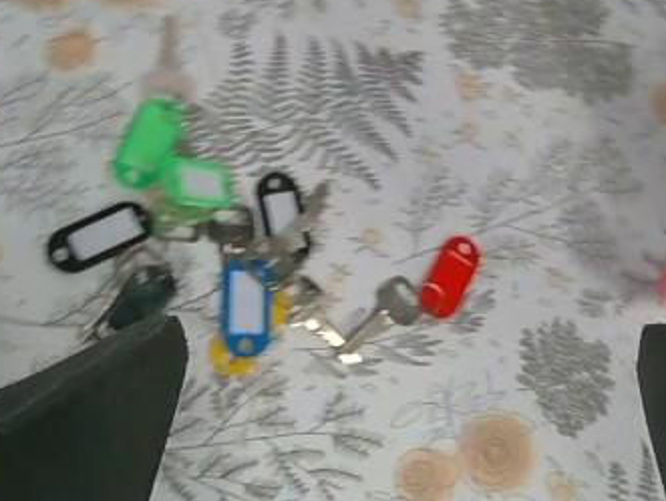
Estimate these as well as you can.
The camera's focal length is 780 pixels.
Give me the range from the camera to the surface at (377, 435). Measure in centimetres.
38.2 cm
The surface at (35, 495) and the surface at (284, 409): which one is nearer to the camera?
the surface at (35, 495)
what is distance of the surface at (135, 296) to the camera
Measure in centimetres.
36.5 cm
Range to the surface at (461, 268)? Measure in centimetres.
40.8 cm
